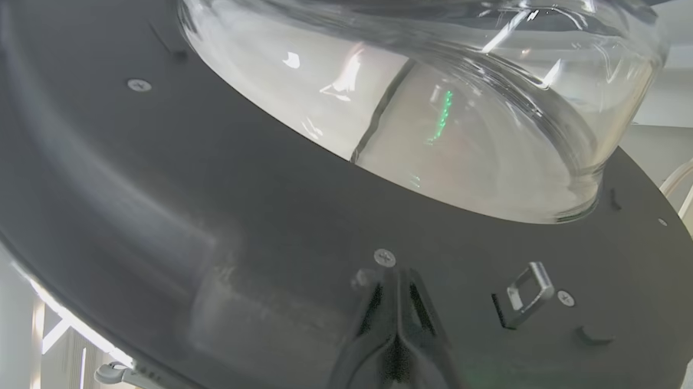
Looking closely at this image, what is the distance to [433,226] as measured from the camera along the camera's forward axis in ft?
0.474

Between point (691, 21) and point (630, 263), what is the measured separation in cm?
28.8

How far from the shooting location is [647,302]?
155mm

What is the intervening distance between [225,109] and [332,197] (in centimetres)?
5.4

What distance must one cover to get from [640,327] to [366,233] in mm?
127

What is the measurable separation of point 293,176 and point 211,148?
1.12 inches

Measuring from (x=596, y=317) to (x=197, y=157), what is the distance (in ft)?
0.535

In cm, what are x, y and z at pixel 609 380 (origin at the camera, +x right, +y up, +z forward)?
(9.6, -6.8, 12.1)

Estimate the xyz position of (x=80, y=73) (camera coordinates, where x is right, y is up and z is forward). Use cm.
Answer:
(-9.0, 4.1, 14.2)

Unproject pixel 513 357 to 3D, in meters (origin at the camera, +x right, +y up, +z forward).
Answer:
(0.055, -0.054, 0.115)

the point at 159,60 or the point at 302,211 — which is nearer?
the point at 302,211

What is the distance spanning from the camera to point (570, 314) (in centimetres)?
13.6

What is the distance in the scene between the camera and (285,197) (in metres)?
0.133

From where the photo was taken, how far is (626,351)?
13.2 centimetres

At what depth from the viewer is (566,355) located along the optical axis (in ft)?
0.401

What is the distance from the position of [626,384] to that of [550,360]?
3.6 cm

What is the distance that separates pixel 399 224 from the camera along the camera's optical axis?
0.458ft

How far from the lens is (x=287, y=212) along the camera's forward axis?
128 millimetres

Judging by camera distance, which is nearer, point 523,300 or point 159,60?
point 523,300

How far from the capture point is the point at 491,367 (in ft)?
0.363
